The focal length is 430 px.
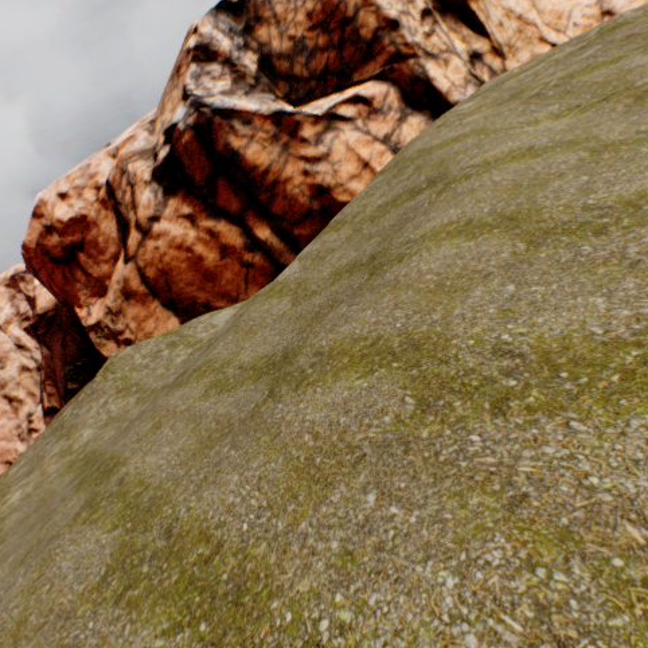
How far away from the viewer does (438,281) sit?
6253mm

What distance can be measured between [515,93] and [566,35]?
1142 centimetres

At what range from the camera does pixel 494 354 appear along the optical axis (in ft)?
14.2

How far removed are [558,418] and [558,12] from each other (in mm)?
27278

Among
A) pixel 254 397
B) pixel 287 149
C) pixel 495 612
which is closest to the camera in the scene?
pixel 495 612

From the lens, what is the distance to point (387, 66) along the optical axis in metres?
18.7

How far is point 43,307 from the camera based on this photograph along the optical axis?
105ft

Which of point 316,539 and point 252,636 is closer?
point 252,636

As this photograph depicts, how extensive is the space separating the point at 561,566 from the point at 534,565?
13cm

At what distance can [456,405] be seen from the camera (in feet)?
12.9

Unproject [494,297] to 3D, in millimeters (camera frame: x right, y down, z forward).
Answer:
(1994, -304, 5200)

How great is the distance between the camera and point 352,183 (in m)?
18.8

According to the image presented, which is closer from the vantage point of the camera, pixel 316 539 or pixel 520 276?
pixel 316 539

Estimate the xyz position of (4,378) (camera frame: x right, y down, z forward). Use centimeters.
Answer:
(-3855, 657, 4977)

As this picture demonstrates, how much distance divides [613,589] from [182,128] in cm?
2225

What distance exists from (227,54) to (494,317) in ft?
72.8

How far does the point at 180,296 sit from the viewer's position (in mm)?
21743

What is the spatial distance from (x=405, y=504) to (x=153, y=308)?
69.3 feet

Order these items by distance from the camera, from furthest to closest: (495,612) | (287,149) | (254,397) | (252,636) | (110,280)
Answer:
(110,280) → (287,149) → (254,397) → (252,636) → (495,612)

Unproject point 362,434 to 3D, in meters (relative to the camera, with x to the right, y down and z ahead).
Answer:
(0.37, 1.11, 4.28)

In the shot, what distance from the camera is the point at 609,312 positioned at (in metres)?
4.02

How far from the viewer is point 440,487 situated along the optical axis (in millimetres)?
3199

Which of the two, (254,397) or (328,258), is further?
(328,258)
